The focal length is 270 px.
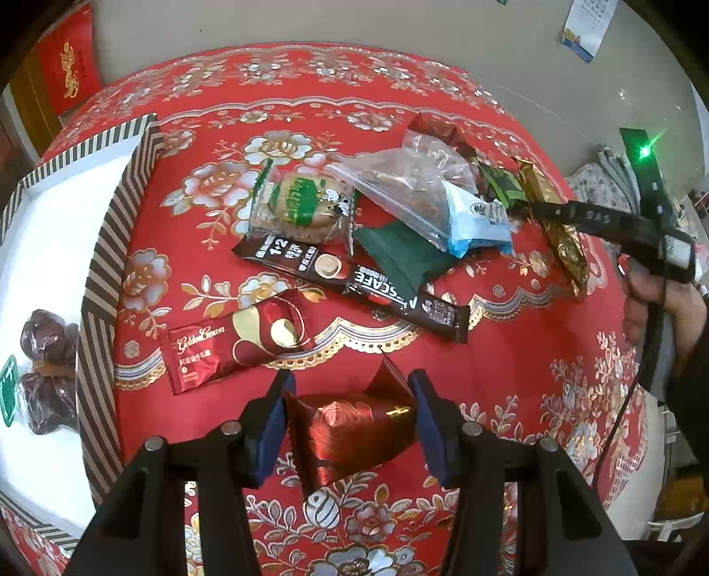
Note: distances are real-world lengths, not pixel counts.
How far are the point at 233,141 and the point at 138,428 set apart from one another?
23.1 cm

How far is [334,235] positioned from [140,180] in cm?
15.8

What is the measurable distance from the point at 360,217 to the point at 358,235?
0.094 feet

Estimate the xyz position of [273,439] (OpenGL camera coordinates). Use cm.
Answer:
(-2.6, -4.5, -8.1)

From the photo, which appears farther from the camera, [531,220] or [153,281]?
[531,220]

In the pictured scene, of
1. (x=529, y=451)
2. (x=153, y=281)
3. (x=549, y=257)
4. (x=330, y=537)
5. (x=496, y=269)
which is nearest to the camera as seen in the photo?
(x=529, y=451)

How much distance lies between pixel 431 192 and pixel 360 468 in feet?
0.51

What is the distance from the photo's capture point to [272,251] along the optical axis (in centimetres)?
15.0

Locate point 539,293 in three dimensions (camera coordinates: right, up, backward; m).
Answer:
(0.164, 0.010, -0.194)

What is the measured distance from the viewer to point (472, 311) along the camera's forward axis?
172 mm

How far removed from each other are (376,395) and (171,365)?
0.11m

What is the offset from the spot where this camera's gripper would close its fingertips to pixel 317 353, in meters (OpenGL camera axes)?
(-0.017, 0.009, -0.013)

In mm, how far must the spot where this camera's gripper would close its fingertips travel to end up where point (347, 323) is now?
33

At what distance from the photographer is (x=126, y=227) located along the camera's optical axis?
0.13 meters

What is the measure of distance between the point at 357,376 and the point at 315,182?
0.12m

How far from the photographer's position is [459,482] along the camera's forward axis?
60 mm

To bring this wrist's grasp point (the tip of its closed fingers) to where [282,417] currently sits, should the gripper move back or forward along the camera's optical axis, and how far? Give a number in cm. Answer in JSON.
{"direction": "back", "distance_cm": 3.6}

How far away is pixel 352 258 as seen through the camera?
0.16 metres

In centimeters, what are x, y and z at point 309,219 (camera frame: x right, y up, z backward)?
(-2.2, 4.7, -14.3)

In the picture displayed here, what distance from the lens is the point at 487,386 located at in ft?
0.51

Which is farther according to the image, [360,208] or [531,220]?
[531,220]

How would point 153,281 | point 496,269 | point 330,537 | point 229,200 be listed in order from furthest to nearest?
point 496,269, point 229,200, point 153,281, point 330,537

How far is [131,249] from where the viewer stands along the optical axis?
0.14 m

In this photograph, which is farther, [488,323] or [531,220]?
[531,220]

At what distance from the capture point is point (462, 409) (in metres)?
0.15

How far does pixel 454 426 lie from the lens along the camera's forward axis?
0.247 ft

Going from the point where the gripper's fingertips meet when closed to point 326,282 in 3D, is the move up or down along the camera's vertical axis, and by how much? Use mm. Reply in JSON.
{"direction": "up", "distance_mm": 47}
